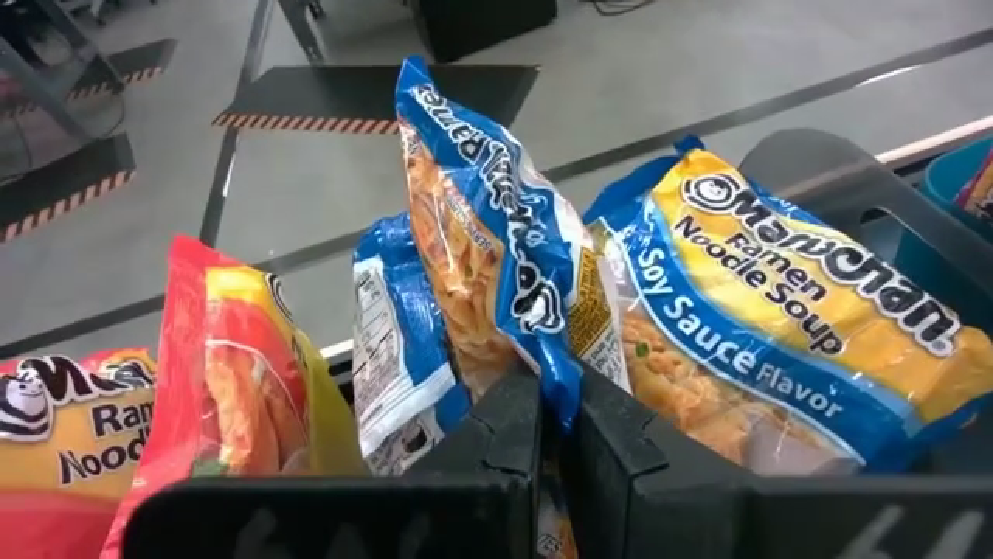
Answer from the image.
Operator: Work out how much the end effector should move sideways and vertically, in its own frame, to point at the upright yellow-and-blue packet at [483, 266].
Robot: 0.014 metres to the left, then 0.021 metres up.
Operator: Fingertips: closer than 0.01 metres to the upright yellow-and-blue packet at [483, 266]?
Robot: No.
